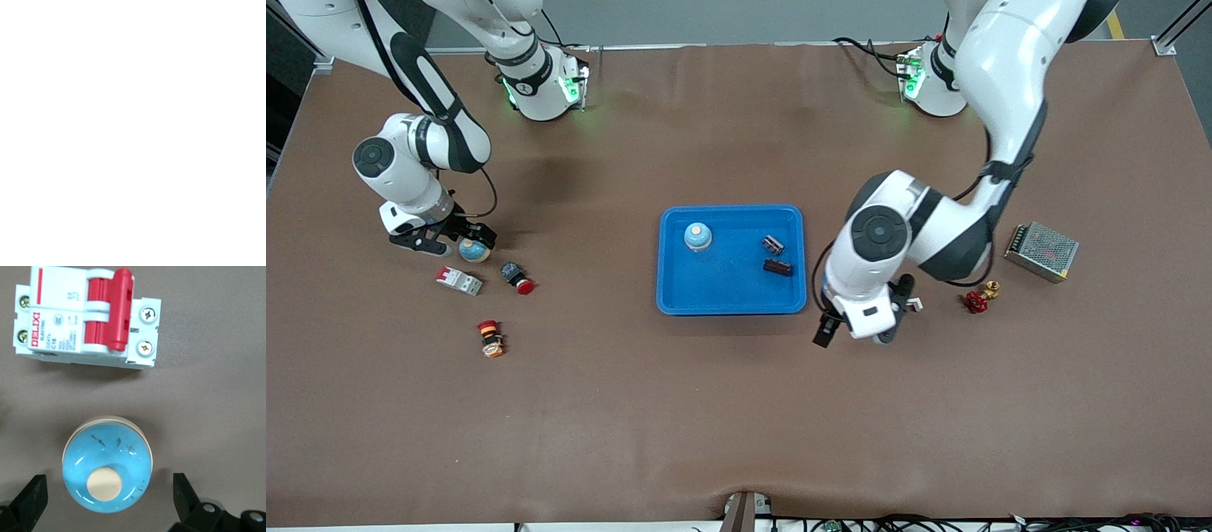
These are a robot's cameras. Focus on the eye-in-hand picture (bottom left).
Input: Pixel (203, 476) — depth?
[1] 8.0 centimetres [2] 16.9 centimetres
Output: [2] 16.9 centimetres
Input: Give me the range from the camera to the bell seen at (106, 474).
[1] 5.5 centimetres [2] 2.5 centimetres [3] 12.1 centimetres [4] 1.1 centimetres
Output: [3] 12.1 centimetres
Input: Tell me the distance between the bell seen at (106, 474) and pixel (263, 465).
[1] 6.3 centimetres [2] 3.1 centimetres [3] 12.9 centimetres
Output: [3] 12.9 centimetres
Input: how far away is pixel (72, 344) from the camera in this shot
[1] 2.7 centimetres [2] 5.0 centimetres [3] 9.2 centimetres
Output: [3] 9.2 centimetres
